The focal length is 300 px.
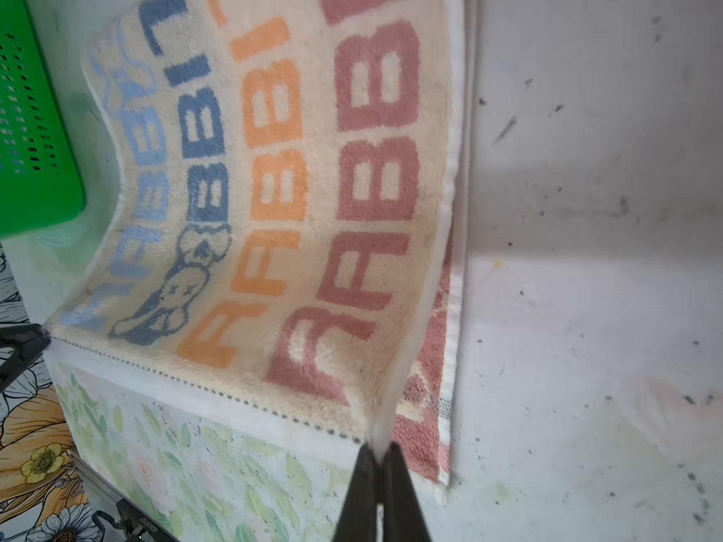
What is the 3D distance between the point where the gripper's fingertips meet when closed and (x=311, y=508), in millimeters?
205

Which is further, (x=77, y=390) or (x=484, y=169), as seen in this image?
(x=77, y=390)

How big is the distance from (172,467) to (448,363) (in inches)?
15.80

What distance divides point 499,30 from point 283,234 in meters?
0.127

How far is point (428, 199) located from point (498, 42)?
0.058 metres

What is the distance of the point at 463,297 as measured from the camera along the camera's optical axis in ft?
0.462

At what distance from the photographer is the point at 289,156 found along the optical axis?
0.164 metres

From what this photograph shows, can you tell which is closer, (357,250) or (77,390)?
(357,250)

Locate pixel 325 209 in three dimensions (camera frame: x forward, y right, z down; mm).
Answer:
(157, -18, -28)

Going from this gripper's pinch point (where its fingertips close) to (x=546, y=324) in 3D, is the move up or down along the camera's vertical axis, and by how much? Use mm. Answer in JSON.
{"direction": "up", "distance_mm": 34}

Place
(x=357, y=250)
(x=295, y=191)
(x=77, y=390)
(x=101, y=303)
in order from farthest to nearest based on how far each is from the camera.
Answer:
(x=77, y=390)
(x=101, y=303)
(x=295, y=191)
(x=357, y=250)

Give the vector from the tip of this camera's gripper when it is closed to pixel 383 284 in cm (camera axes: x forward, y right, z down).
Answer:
(4.0, 0.5, -4.9)

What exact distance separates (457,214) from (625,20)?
76mm

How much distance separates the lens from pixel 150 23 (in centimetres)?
18.9

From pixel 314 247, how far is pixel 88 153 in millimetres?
281

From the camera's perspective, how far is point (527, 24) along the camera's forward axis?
10.8 cm

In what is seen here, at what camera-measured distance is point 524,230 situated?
0.121 metres

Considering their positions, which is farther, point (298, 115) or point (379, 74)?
point (298, 115)

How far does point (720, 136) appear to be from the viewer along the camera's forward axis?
0.088 m

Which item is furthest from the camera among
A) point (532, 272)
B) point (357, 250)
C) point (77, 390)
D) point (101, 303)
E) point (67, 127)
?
point (77, 390)

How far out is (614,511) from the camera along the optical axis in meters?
0.123

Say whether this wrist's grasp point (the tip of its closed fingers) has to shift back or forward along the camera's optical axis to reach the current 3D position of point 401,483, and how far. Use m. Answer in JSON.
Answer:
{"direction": "back", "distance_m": 0.020}

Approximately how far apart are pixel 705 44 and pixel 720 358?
94 millimetres

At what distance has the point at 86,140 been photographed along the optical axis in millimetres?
298

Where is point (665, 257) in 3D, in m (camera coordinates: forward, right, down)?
(0.099, 0.106, -0.005)

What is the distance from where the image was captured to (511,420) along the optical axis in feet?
0.460

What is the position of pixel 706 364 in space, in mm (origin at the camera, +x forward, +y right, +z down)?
(98, 123, 31)
